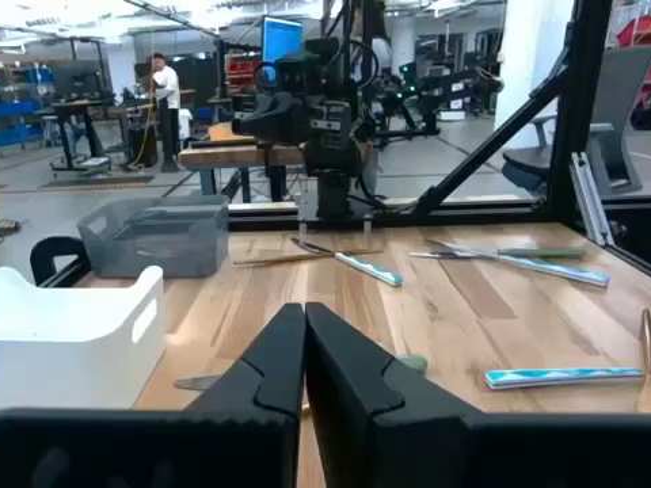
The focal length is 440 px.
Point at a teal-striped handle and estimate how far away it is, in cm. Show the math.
Pixel: (503, 378)
Opposite edges: (486, 380), (642, 374)
Size in pixels = √((642 − 486)² + (380 − 374)²) = 156 px
Physical size ≈ 12.1 cm
Depth = focal length × physical size ÷ size in pixels = 440 × 12.1 ÷ 156 = 34.1 cm
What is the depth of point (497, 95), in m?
3.903
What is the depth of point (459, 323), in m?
0.434
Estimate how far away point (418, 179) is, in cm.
301.7
